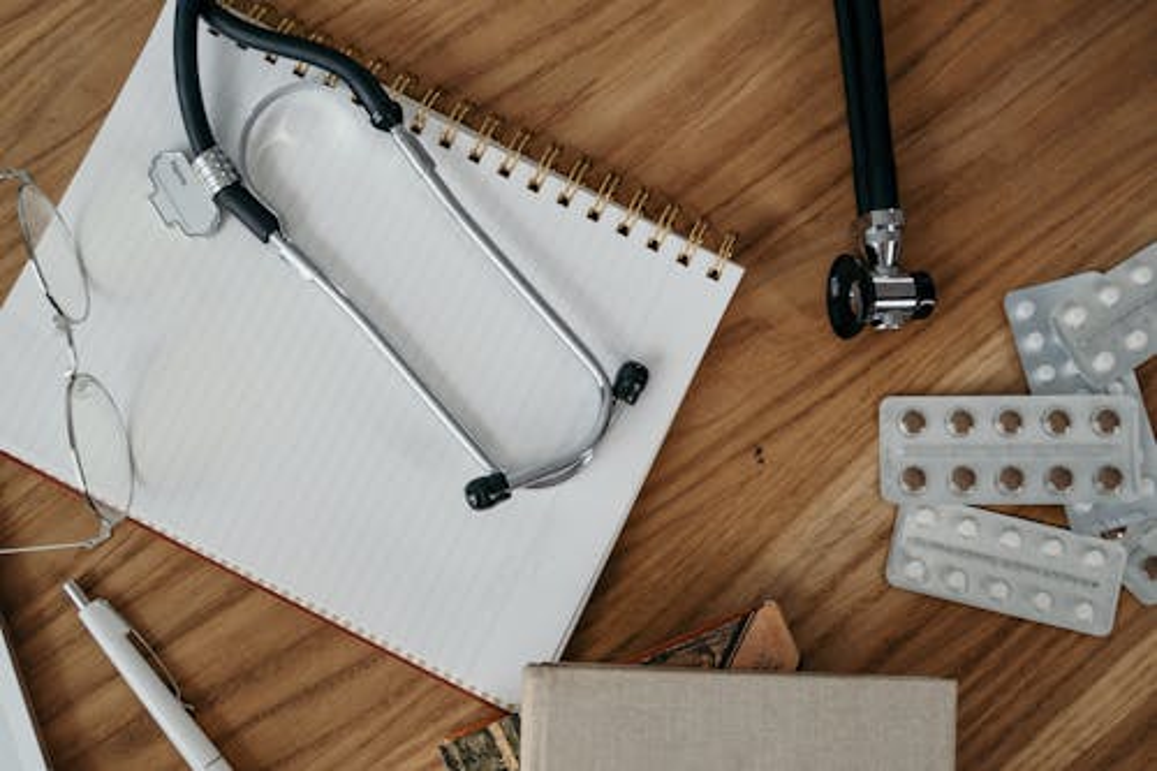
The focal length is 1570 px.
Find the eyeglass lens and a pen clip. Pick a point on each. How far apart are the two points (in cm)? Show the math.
Eyeglass lens: pixel (54, 253), depth ≈ 56.1 cm
Pen clip: pixel (158, 667), depth ≈ 55.3 cm
Offset in the image plane ≈ 15.1 cm
Depth offset = 56.1 - 55.3 = 0.8 cm
Total distance = √(offset in the image plane² + depth offset²) = √(15.1² + 0.8²) = 15.1 cm
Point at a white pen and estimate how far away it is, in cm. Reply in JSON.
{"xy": [146, 681], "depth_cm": 54.6}
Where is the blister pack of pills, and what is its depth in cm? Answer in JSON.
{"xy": [1010, 450], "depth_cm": 54.4}
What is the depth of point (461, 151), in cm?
55.7
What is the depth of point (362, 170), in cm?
56.0
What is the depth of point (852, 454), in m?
0.548
